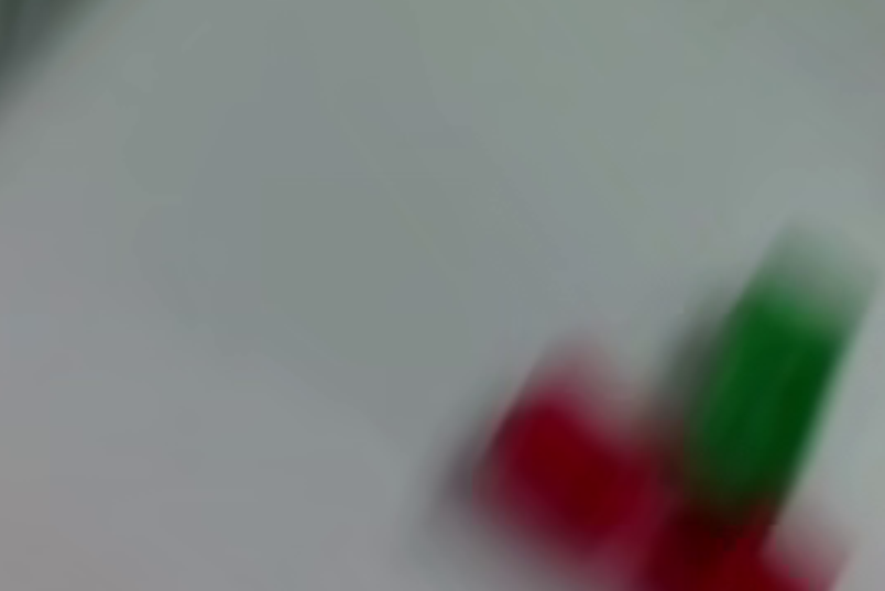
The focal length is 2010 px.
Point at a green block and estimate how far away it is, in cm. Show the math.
Pixel: (784, 338)
Opposite edges: (711, 359), (822, 401)
Apparent span = √((822 - 711)² + (401 - 359)²) = 119 px
Real span ≈ 1.6 cm
Depth = focal length · real span / apparent span = 2010 · 1.6 / 119 = 27.0 cm
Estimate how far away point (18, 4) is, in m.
0.256
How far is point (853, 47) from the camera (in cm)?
31.4
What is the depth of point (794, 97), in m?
0.307
